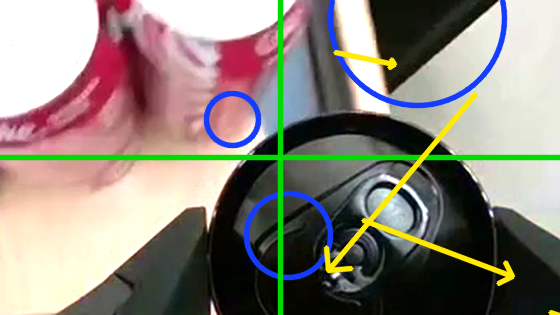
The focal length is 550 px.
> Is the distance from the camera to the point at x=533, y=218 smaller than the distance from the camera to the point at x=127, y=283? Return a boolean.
false
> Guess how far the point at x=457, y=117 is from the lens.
Maybe 1.23 m.
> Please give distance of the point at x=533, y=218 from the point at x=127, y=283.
approx 1.28 m
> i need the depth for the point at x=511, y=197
Roughly 1.21 m.
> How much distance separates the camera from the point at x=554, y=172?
Depth: 1.24 m.
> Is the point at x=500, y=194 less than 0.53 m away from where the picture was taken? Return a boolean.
false
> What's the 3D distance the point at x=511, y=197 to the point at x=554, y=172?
0.13 m
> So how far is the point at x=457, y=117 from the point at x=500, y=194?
I get 0.20 m.
